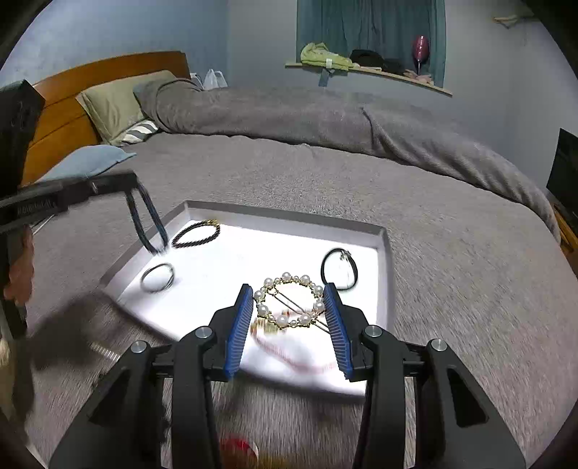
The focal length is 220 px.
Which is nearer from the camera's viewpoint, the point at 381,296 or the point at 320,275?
the point at 381,296

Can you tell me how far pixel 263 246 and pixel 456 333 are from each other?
252 millimetres

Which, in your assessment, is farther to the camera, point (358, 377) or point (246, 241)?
point (246, 241)

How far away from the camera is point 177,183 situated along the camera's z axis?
1.436 feet

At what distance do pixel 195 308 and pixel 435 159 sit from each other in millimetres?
644

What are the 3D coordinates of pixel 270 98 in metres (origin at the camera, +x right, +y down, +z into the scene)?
(-0.073, -0.616, 0.852)

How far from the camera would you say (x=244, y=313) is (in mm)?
97

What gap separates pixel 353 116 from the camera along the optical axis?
0.57 metres

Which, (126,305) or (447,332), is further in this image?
(126,305)

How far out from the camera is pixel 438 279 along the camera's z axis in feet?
0.74

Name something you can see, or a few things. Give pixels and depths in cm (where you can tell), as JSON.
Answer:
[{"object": "black band", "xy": [339, 269]}, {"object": "round pearl hair clip", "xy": [286, 277]}, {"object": "silver ring bracelet", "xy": [158, 277]}, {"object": "gold clasp", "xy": [214, 222], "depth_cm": 31.7}, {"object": "strand", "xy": [145, 224]}]

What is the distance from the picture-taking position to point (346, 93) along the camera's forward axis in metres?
0.94

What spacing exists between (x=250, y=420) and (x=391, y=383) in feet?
0.44

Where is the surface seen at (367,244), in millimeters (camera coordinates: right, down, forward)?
(100, 10, 264)

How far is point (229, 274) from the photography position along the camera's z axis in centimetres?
24.5

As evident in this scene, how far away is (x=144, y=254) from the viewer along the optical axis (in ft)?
0.83

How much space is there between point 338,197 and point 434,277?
8.40 inches

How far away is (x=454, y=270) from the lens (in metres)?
0.23
